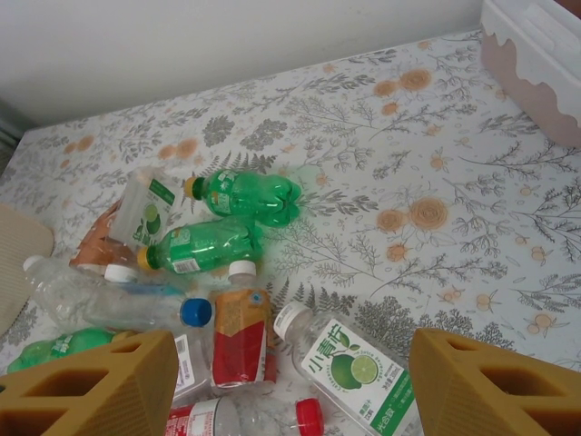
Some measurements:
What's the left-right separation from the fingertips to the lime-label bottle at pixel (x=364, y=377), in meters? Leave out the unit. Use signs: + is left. -0.061
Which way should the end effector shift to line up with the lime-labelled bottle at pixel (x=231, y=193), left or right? left
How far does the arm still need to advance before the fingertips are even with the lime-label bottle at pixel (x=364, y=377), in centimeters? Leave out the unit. 14.1
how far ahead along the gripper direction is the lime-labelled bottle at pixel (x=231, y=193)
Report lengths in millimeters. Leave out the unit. 323
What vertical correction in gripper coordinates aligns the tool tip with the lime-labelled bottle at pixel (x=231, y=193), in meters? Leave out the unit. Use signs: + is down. 0.089
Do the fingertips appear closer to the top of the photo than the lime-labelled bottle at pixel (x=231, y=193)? no
